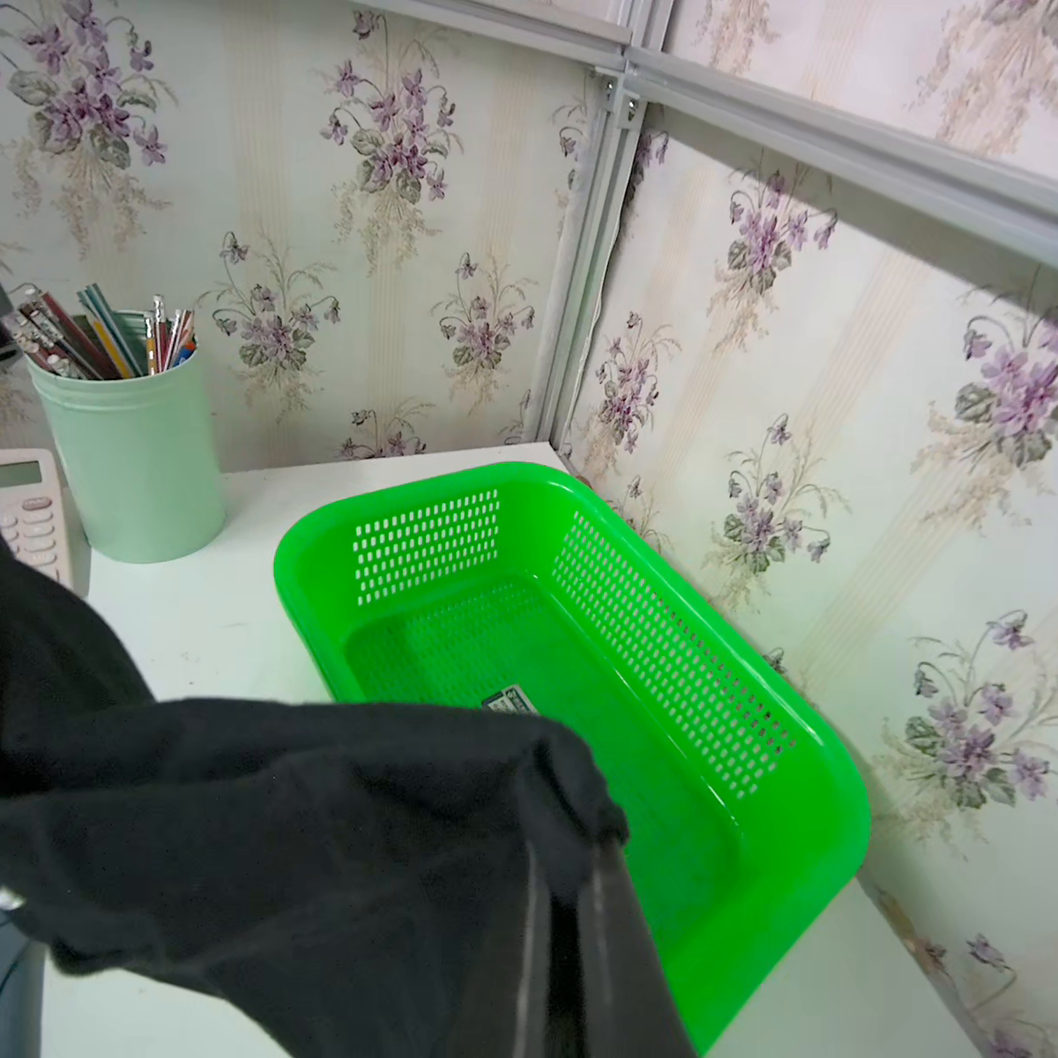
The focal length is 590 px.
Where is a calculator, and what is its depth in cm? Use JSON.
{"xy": [19, 472], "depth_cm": 48.6}
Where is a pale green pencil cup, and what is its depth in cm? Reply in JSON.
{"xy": [130, 431], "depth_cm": 42.1}
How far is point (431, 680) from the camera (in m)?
0.463
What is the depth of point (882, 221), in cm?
40.9
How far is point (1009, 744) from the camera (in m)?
0.368
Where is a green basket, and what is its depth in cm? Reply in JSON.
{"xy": [466, 585], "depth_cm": 54.0}
